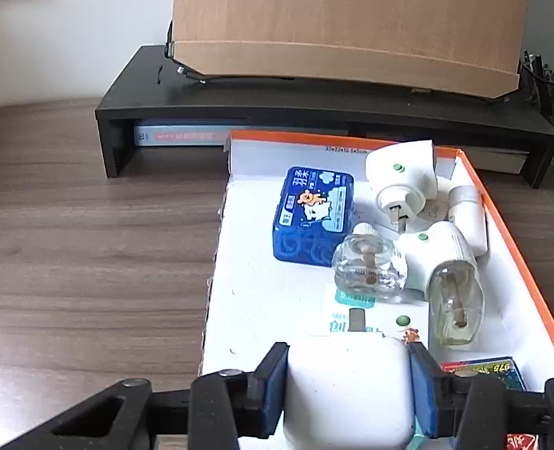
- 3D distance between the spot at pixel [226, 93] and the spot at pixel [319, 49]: 10.1 cm.
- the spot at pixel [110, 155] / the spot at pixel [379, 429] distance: 37.4 cm.
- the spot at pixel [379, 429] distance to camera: 10.9 cm.
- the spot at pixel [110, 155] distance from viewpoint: 40.5 cm.
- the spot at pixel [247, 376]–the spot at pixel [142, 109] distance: 32.4 cm.
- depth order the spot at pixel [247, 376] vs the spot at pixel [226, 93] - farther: The spot at pixel [226, 93].
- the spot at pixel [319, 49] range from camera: 41.1 cm.
